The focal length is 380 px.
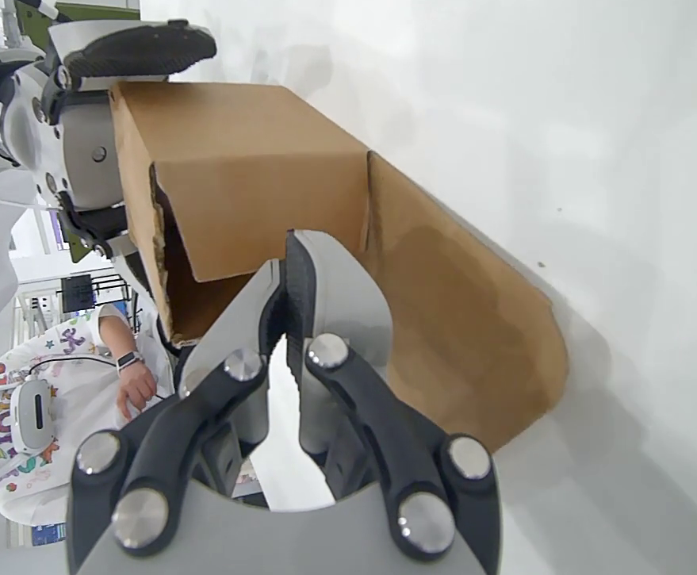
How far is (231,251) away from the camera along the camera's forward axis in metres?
0.127

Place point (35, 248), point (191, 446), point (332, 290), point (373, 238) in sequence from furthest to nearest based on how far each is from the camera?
point (35, 248)
point (373, 238)
point (332, 290)
point (191, 446)

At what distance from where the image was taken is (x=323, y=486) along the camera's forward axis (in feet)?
0.877

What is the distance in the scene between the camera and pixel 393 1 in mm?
117

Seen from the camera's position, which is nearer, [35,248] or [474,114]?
[474,114]

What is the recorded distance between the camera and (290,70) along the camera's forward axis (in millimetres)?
177

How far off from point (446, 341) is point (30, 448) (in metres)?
0.978

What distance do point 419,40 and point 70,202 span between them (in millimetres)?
189

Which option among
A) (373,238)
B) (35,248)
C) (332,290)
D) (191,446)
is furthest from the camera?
(35,248)

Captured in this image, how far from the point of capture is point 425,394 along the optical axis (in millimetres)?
148

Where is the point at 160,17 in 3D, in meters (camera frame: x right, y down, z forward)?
(-0.193, -0.281, 0.339)

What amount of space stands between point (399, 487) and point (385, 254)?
0.306 ft

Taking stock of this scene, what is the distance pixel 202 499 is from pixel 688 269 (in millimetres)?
100

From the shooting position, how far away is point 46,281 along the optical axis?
13.215 feet

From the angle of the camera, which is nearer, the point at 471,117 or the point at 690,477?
the point at 690,477

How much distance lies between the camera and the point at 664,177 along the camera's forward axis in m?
0.076

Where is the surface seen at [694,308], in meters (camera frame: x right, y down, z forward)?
(0.069, 0.004, 0.078)

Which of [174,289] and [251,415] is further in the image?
[174,289]

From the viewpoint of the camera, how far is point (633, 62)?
74mm

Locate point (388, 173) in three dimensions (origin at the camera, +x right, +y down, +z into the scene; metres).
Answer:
(0.014, -0.042, 0.135)

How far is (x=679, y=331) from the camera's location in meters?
0.081

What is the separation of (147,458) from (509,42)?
0.404 feet

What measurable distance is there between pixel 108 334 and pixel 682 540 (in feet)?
3.384
